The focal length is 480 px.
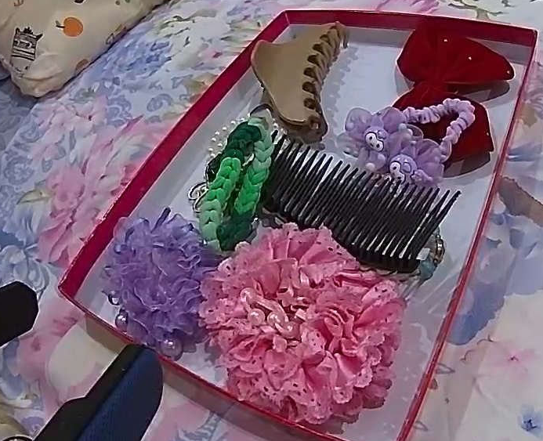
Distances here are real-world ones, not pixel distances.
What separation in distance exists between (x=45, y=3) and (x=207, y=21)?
0.677 ft

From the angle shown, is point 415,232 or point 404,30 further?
point 404,30

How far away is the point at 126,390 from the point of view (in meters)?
0.098

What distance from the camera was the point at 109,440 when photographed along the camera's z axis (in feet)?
0.287

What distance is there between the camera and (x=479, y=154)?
0.859ft

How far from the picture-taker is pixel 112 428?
0.090 metres

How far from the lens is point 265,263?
0.721 ft

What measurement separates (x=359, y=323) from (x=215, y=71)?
278mm

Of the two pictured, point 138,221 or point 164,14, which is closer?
point 138,221

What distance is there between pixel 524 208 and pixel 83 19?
48.1cm

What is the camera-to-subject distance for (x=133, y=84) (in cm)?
43.0

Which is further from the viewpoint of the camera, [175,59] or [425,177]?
[175,59]

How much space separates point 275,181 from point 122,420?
0.627 ft

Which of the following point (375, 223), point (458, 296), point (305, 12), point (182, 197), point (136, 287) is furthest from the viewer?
point (305, 12)

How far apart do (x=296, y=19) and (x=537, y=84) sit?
20.5 centimetres

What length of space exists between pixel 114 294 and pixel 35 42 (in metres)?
0.362

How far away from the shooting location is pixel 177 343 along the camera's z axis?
0.790ft

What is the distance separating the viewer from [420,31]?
31.8 centimetres

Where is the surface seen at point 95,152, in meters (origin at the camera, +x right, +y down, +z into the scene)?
(-0.148, -0.055, 0.383)

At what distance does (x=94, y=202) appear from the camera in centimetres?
34.3

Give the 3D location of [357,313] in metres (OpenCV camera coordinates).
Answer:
(0.035, 0.039, 0.198)

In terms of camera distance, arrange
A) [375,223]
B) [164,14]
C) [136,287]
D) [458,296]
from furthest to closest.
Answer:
1. [164,14]
2. [136,287]
3. [375,223]
4. [458,296]

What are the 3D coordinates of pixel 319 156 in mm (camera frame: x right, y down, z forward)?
(27, -36, 271)
